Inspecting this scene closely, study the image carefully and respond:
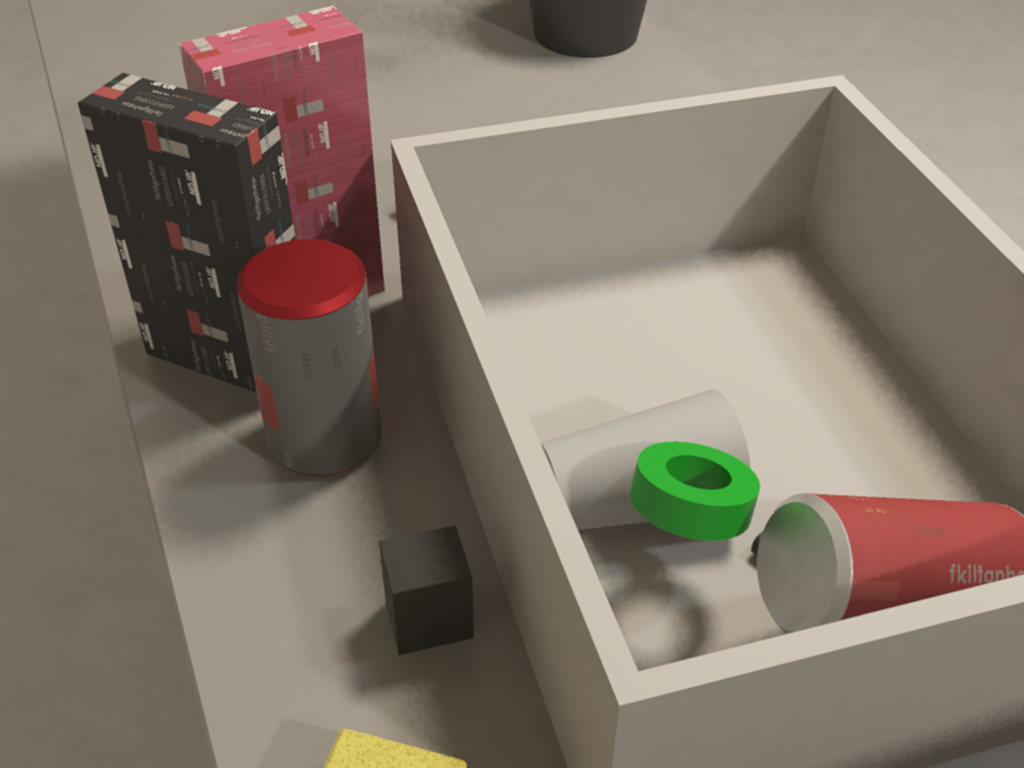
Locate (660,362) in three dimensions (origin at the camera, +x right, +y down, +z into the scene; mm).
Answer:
(93, -13, 727)

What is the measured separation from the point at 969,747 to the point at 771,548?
0.409 ft

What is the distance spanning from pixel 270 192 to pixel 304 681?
256mm

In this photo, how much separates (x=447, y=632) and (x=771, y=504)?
196mm

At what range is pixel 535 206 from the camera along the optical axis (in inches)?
29.36

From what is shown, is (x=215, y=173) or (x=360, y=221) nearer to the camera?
(x=215, y=173)

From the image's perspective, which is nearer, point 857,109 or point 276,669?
point 276,669

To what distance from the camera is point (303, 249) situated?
2.009 feet

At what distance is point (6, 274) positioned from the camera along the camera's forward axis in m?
1.838

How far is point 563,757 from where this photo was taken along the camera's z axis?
1.744 feet

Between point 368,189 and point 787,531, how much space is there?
1.135ft

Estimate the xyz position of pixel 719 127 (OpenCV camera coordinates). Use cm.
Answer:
(13.3, -16.4, 74.6)

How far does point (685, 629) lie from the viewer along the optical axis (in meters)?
0.580

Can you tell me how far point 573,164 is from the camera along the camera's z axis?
0.733 metres

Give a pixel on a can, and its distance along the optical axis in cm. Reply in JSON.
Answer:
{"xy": [879, 554], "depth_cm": 50.2}

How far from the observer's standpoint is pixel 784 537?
53.1cm

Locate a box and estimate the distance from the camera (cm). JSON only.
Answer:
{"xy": [188, 212], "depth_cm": 63.1}

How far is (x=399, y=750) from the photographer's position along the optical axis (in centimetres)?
50.1

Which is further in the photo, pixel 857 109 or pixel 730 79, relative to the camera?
pixel 730 79
